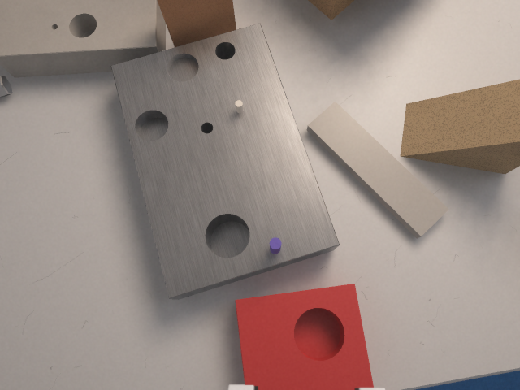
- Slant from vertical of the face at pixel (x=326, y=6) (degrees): 0
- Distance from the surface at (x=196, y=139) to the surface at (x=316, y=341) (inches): 6.6
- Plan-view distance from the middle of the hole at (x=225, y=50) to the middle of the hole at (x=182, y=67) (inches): 1.4
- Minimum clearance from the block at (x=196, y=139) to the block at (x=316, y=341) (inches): 0.5
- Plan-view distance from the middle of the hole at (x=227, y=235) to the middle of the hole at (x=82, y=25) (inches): 8.1
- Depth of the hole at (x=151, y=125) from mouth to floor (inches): 0.5
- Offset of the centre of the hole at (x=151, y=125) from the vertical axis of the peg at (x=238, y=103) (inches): 2.6
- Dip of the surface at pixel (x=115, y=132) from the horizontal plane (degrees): 0
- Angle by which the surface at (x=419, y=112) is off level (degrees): 44
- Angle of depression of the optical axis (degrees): 75
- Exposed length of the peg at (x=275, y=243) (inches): 0.9
